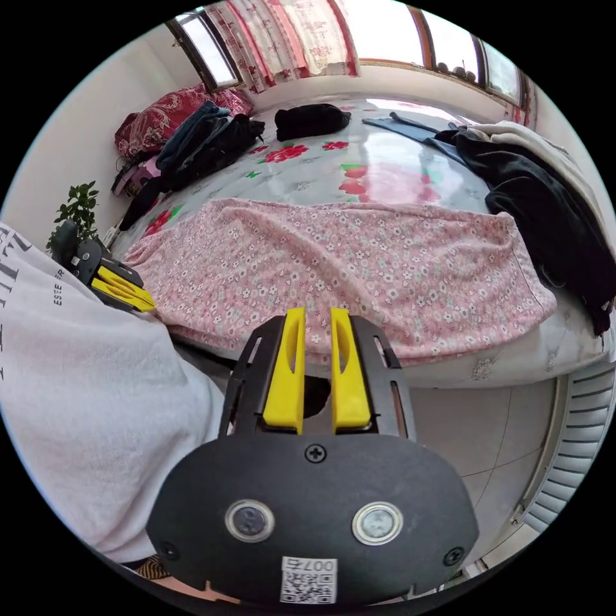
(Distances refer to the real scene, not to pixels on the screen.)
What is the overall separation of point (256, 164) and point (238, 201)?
0.237m

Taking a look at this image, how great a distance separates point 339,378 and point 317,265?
16.7 cm

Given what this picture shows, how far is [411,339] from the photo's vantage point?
170 mm

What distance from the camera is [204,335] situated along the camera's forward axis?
9.32 inches

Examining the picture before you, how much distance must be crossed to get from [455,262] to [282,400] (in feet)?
0.784

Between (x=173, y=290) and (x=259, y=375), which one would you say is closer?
(x=259, y=375)

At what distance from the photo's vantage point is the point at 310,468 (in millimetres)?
40

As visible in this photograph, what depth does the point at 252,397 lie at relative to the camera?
66 millimetres

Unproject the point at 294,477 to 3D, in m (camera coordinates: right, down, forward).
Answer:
(-0.004, 0.045, 0.038)

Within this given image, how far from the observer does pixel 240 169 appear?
416mm

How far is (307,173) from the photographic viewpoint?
0.322m

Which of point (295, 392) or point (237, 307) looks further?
point (237, 307)

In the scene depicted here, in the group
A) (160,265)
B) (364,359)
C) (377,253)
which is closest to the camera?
(364,359)

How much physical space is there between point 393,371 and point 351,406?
2.6cm

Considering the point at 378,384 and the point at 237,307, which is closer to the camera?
the point at 378,384

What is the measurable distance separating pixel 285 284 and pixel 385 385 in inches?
6.98

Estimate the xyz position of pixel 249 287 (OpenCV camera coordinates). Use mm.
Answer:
(-79, -36, 228)

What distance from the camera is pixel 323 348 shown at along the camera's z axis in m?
0.185

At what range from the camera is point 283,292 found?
0.708 feet

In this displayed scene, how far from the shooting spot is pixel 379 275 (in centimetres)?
19.5

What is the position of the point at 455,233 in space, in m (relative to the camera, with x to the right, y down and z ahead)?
(0.201, -0.112, 0.183)

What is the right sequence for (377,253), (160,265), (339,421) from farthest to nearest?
(160,265) → (377,253) → (339,421)

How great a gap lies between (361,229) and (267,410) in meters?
0.241
